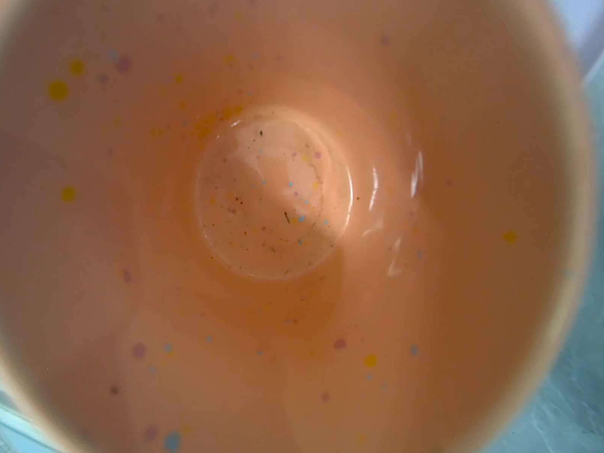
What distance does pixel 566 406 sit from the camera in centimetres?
16.9

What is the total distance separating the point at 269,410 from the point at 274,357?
0.02 meters

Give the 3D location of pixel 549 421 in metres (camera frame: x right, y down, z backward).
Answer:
(0.147, 0.109, -0.170)

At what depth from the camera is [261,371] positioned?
82 mm

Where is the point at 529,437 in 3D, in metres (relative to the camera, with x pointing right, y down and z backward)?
(0.136, 0.119, -0.171)

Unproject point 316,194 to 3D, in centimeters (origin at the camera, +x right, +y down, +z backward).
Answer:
(0.6, -1.5, -12.5)

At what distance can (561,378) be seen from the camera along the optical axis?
0.17 meters

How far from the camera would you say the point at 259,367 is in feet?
0.27

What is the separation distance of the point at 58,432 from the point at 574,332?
22.9cm

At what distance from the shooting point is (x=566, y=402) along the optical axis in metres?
0.17

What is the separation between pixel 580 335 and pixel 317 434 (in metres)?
0.18

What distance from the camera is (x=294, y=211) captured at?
125 mm

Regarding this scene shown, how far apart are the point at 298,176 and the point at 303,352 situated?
7.2 cm

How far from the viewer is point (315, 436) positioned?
0.06 metres

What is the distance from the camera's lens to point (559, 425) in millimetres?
171

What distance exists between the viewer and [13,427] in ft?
0.47

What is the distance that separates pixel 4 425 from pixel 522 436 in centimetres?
31.5
